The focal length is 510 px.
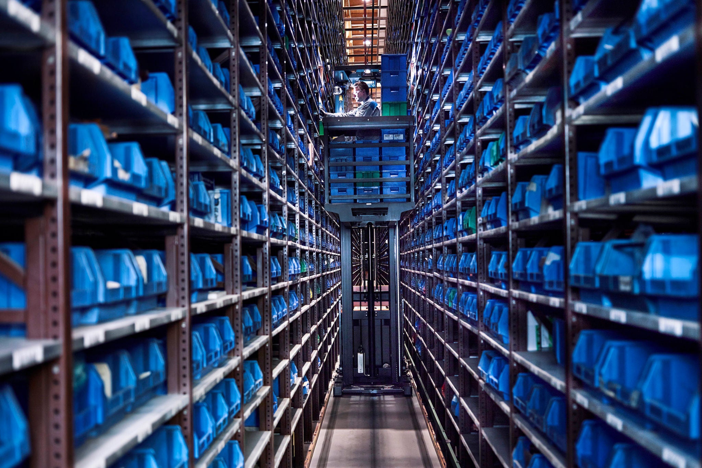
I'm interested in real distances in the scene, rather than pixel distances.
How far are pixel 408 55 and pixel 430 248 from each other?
449cm

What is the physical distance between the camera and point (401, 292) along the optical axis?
38.9 feet

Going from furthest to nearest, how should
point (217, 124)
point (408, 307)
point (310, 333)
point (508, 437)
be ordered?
point (408, 307), point (310, 333), point (508, 437), point (217, 124)

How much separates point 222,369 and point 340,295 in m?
8.88

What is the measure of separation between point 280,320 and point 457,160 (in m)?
2.10

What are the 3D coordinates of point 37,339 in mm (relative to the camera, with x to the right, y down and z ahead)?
(-757, 254, 1226)

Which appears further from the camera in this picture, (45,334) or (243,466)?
(243,466)

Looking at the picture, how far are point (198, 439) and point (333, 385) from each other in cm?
690

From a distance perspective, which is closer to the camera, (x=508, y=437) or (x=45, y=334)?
(x=45, y=334)

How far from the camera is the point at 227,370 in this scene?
2680 millimetres

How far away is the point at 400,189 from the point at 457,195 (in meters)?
2.59

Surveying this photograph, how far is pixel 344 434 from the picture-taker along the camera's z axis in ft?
22.0

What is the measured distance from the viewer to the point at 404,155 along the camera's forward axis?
7.07 m

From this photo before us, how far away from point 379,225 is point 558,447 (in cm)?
674

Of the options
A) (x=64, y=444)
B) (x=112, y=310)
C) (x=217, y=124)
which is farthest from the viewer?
(x=217, y=124)

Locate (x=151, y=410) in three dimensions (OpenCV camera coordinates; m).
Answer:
(-0.74, 0.66, 1.89)

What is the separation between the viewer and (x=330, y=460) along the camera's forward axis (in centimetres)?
576

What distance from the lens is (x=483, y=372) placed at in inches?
145

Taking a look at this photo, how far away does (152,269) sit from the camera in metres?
2.02

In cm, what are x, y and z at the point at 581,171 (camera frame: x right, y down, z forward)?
(96, -26, 212)

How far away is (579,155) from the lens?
2119mm

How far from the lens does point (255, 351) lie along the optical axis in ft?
12.0

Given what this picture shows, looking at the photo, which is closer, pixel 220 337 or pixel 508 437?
pixel 220 337
